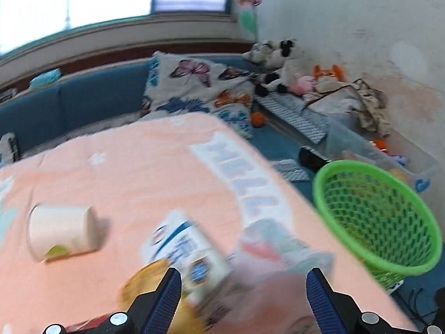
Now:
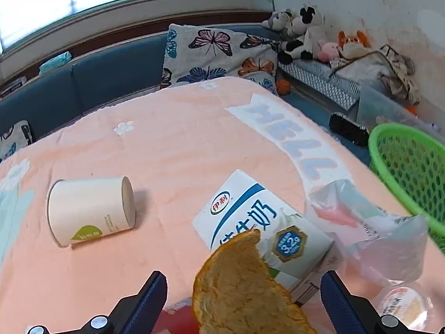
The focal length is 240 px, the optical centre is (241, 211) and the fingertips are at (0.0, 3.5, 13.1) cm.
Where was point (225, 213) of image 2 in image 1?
[161, 244]
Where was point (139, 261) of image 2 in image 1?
[97, 279]
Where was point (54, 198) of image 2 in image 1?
[34, 218]
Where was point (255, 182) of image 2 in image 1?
[186, 219]
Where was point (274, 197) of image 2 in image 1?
[198, 233]
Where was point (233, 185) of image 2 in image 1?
[170, 221]
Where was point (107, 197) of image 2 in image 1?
[75, 223]
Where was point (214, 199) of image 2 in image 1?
[155, 232]
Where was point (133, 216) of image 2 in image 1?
[96, 241]
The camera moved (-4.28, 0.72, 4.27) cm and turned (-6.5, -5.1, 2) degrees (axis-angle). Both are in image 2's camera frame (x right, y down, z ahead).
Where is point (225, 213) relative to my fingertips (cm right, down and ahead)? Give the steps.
In image 1: (161, 244)
Lens distortion: too large to triangulate
Depth ≈ 18.1 cm
Right of the camera = (x - centre x) · depth / focal length = (225 - 241) · 18.1 / 240 = -1.2 cm
Down from the camera = (y - centre y) · depth / focal length = (213 - 211) · 18.1 / 240 = 0.2 cm
From the fingertips = (right, down, depth) - fingertips = (-1.2, 0.2, 18.1) - (0.0, 3.5, 13.1) = (-1.2, -3.3, 5.0) cm
Would the fingertips close on that exact spot? no
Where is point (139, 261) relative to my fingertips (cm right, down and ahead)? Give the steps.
In image 1: (97, 279)
Lens distortion: too large to triangulate
Depth ≈ 20.7 cm
Right of the camera ≈ -9.6 cm
Down from the camera ≈ 4.7 cm
From the fingertips = (right, down, depth) - fingertips = (-9.6, 4.7, 20.7) - (0.0, 3.5, 13.1) = (-9.6, 1.2, 7.6) cm
Would the fingertips close on that exact spot? no
